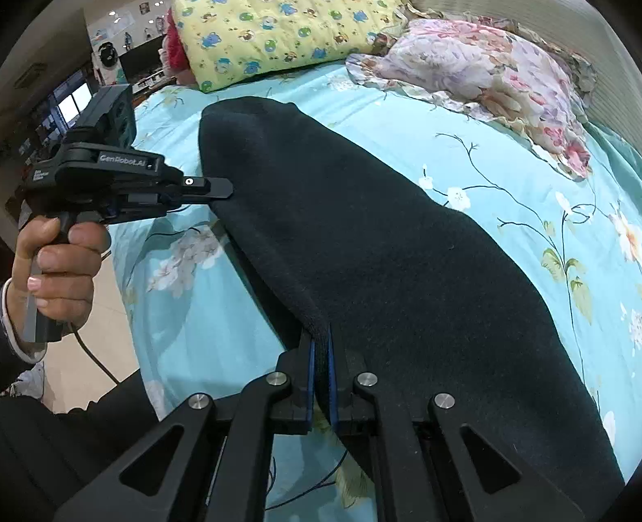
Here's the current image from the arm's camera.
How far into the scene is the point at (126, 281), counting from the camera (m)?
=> 0.202
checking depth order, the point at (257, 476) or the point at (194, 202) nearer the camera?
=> point at (257, 476)
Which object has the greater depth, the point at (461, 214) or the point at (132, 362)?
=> point at (132, 362)
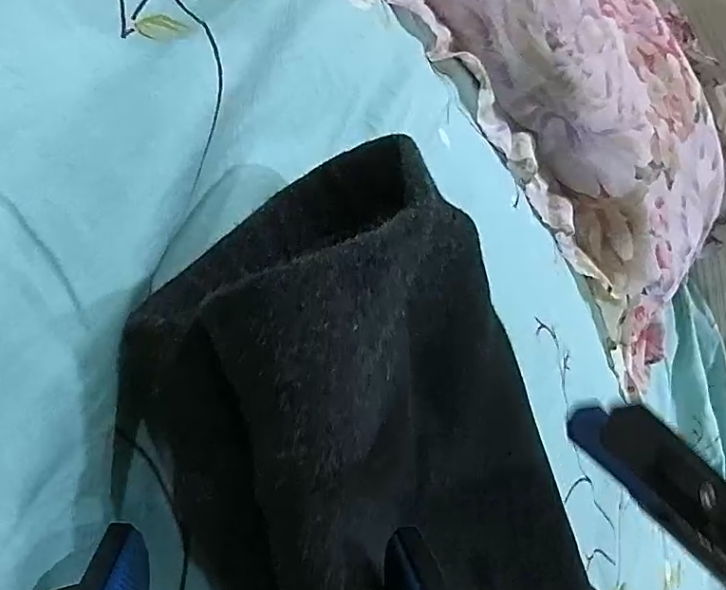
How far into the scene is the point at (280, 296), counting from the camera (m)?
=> 0.100
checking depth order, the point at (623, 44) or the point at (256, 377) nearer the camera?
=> point at (256, 377)
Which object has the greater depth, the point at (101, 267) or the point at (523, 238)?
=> point at (523, 238)
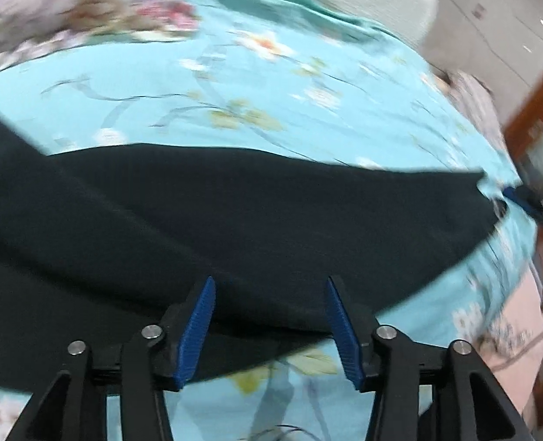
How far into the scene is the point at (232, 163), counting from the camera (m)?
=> 0.209
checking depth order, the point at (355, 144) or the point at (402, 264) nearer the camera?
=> point at (402, 264)
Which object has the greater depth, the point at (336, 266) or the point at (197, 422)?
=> point at (336, 266)
